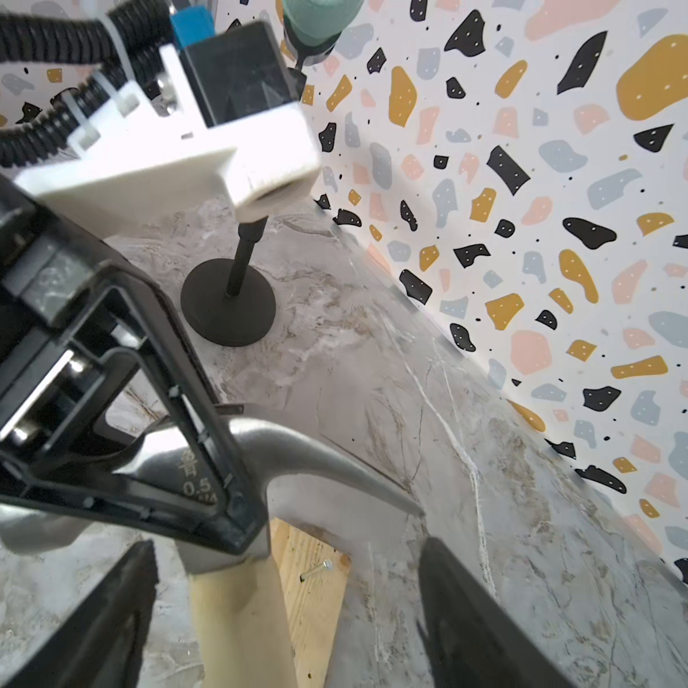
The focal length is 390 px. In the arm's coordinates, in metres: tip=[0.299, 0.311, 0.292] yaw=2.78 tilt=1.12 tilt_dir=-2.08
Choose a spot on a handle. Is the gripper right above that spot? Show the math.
Handle: at (237, 603)
Going straight down, the gripper lands at: (256, 582)
Gap right in the image ≈ -0.005 m
Gap up in the image ≈ -0.005 m
Image right, in the arm's axes = (cos(yaw), sin(yaw)) = (cos(2.78), sin(2.78)) = (-0.935, 0.354)
Image up, in the arm's axes = (-sin(yaw), cos(yaw)) = (-0.354, -0.935)
Move = gap right * image right + gap up * image up = -0.005 * (-0.935, 0.354) + (-0.005) * (-0.354, -0.935) = (0.006, 0.003) m
New position = tip + move = (0.299, 0.311) + (0.006, 0.003) = (0.305, 0.314) m
Distance to move = sqrt(0.006^2 + 0.003^2) = 0.007 m
Lined up (within 0.02 m)? 0.007 < 0.02, so yes
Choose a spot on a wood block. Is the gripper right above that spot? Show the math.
Wood block: at (314, 598)
Going straight down, the gripper lands at: (256, 582)
Gap right in the image ≈ 0.092 m
Gap up in the image ≈ 0.016 m (as if seen from straight overhead; perspective puts the point's pixel below the landing spot)
Image right, in the arm's axes = (cos(yaw), sin(yaw)) = (cos(2.78), sin(2.78)) = (-0.935, 0.354)
Image up, in the arm's axes = (-sin(yaw), cos(yaw)) = (-0.354, -0.935)
Move = gap right * image right + gap up * image up = 0.092 * (-0.935, 0.354) + 0.016 * (-0.354, -0.935) = (-0.092, 0.018) m
New position = tip + move = (0.299, 0.311) + (-0.092, 0.018) = (0.207, 0.329) m
Distance to move = sqrt((-0.092)^2 + 0.018^2) = 0.094 m
Lined up (within 0.02 m)? 0.094 >= 0.02, so no
